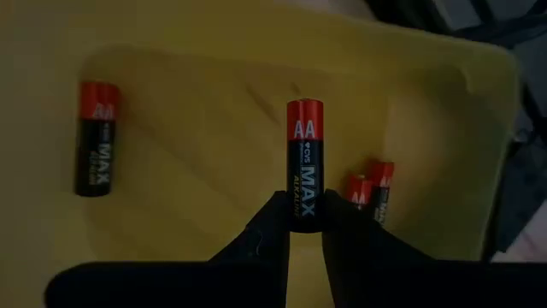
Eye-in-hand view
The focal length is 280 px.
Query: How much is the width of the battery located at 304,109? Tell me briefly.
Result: Maybe 0.5 inches.
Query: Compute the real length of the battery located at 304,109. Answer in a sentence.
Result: That's around 1.8 inches.
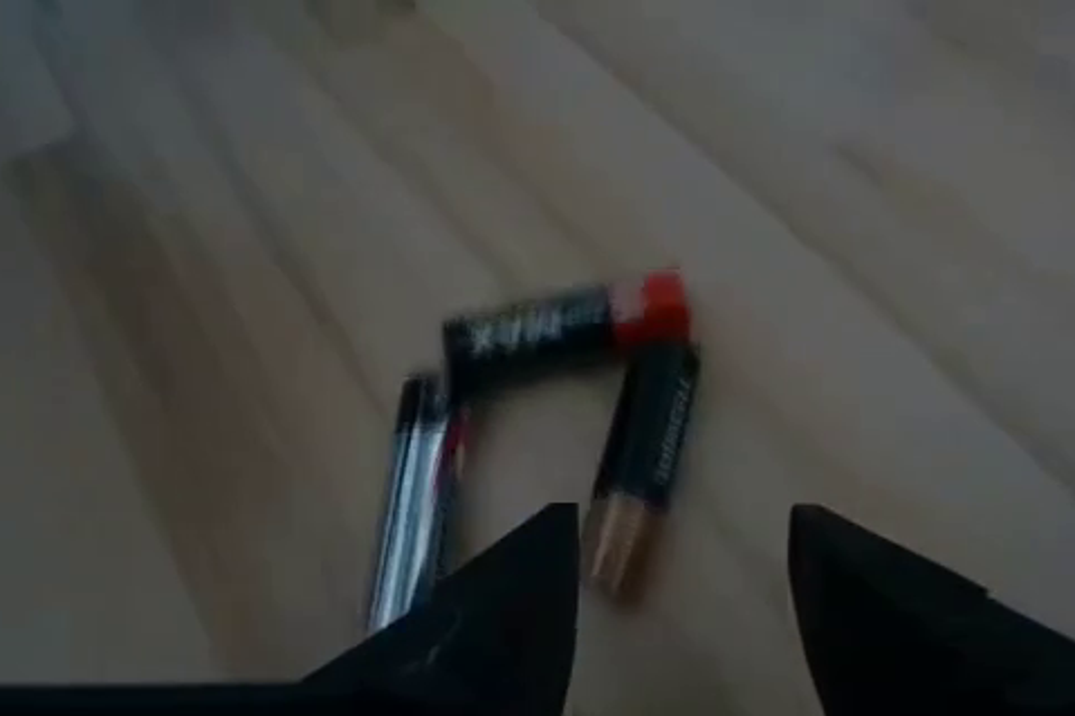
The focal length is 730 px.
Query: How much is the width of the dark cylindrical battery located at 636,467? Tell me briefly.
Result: Maybe 0.5 inches.
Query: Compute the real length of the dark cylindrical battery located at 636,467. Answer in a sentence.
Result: That's around 1.9 inches.
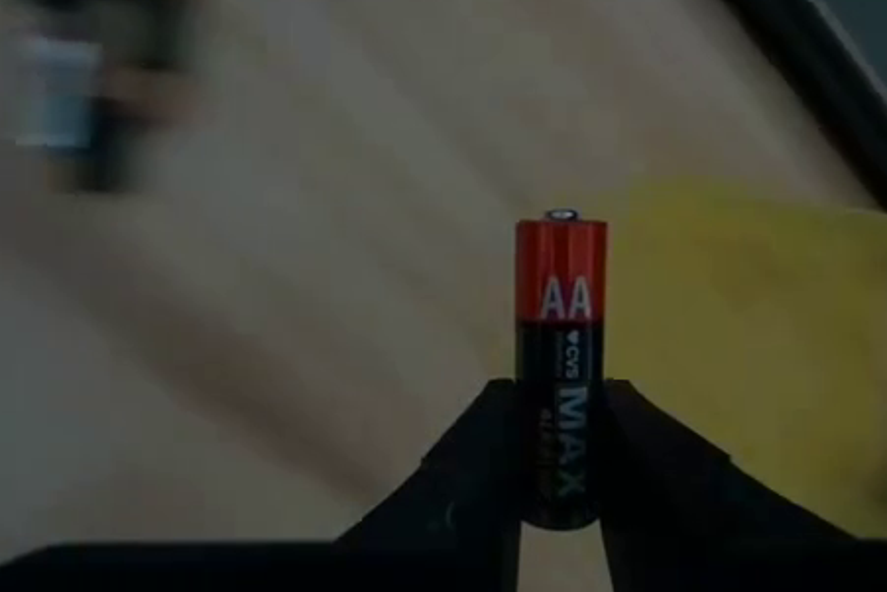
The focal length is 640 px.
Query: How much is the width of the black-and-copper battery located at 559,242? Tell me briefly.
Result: Maybe 0.5 inches.
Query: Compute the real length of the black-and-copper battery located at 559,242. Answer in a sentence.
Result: That's around 1.9 inches.
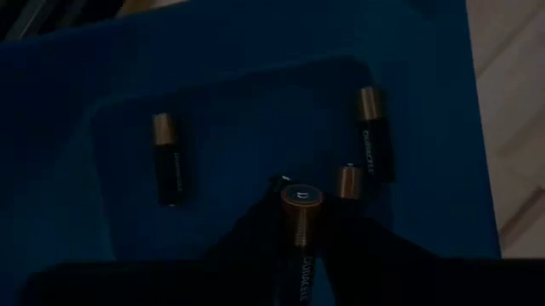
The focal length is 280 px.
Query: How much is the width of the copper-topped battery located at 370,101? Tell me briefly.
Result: Maybe 0.4 inches.
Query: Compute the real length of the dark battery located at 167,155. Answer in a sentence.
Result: That's around 2.0 inches.
